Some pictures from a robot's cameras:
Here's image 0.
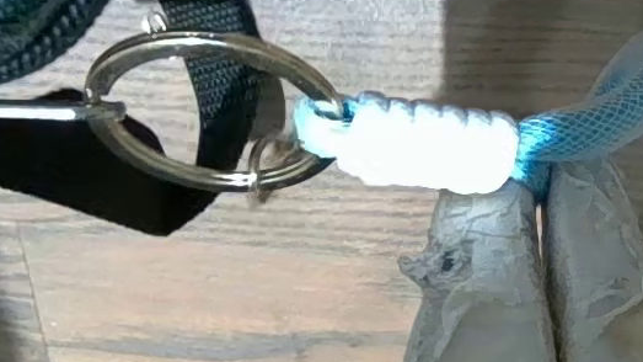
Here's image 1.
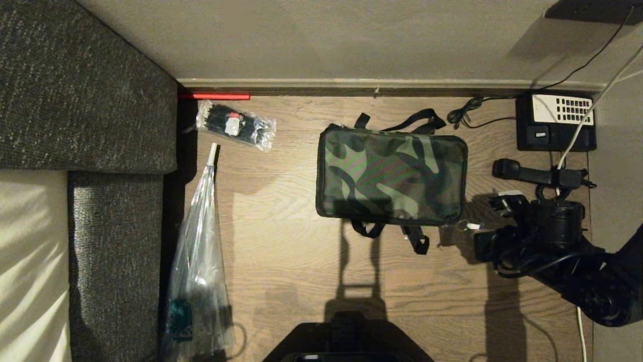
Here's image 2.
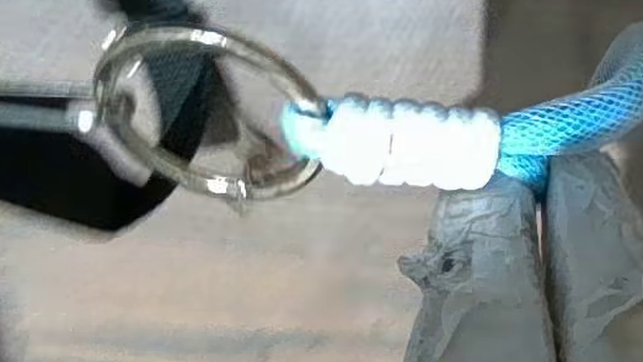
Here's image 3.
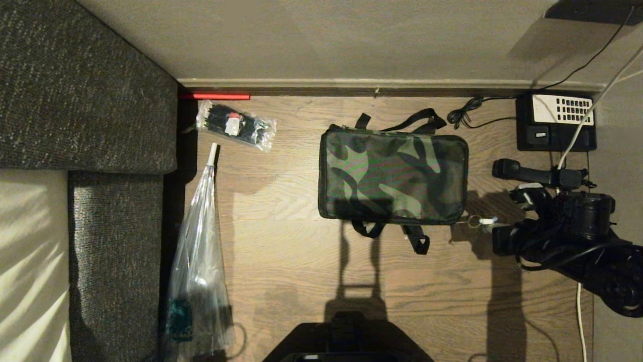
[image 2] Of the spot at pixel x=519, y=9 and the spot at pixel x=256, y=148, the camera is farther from the spot at pixel x=256, y=148.
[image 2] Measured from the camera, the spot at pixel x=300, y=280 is 33.4 centimetres away.
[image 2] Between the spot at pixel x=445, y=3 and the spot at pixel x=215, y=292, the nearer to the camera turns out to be the spot at pixel x=445, y=3.
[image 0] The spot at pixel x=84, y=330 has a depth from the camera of 35.2 centimetres.
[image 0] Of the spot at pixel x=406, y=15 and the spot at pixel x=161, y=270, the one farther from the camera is the spot at pixel x=161, y=270.
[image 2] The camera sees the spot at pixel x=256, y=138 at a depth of 30.6 centimetres.
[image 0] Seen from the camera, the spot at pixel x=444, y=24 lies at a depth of 25.7 centimetres.
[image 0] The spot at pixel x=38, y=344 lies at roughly 36.1 centimetres from the camera.
